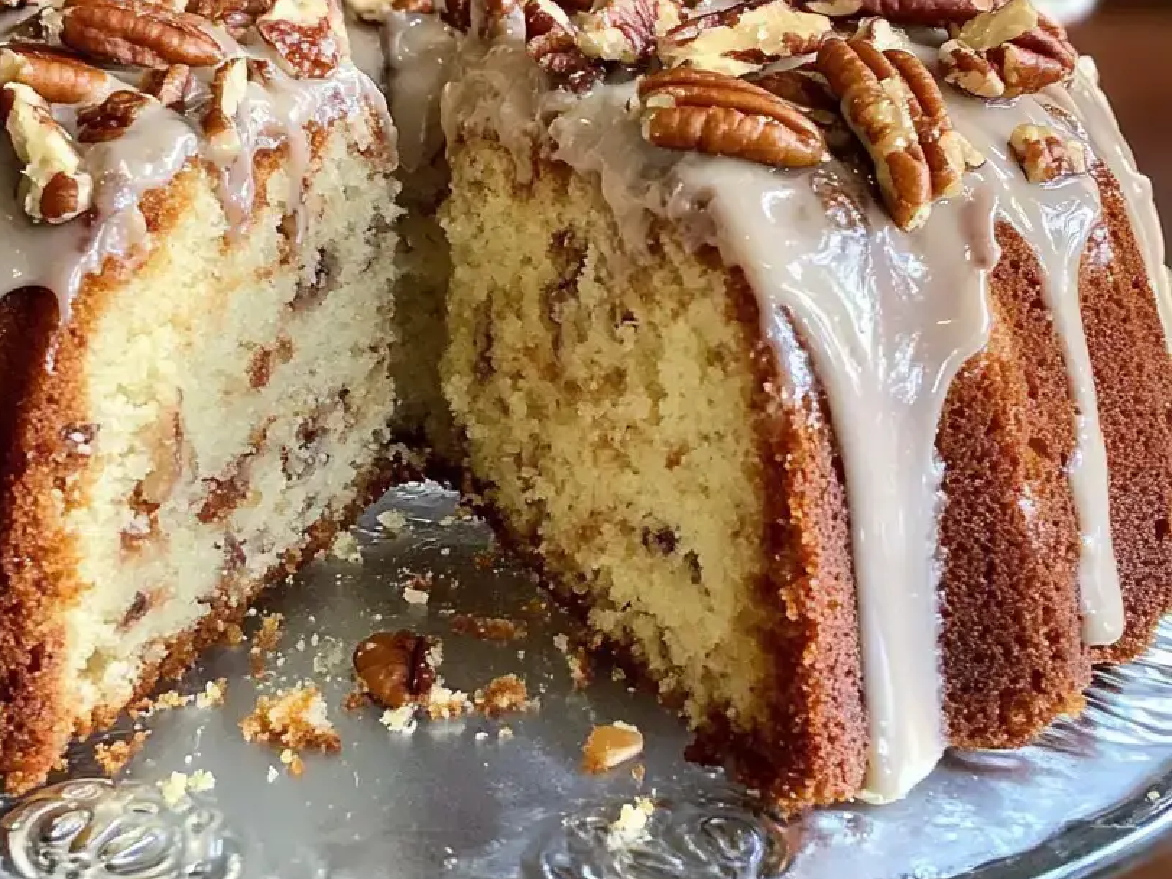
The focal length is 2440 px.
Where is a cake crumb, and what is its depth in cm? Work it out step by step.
Pixel: (294, 722)
Opposite edges: (244, 717), (333, 726)
Span in pixels = √((333 − 244)² + (726 − 717)²) = 89 px
Real span ≈ 1.4 cm
Distance = focal length × real span / span in pixels = 2440 × 1.4 / 89 = 38.4 cm
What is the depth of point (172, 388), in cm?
39.5
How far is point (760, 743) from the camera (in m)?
0.37
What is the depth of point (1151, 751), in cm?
36.7
